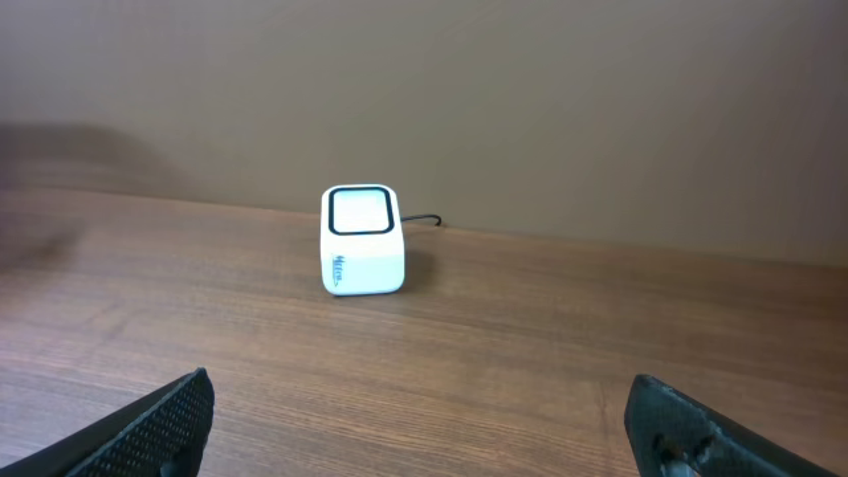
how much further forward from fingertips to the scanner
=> 35.0 cm more.
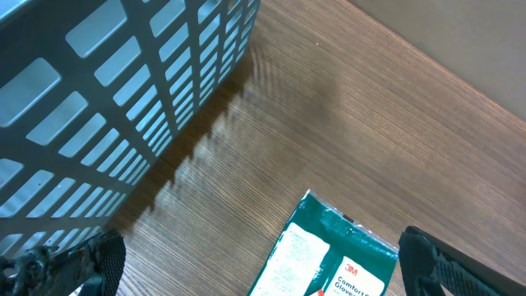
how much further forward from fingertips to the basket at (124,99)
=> 8.0 cm more.
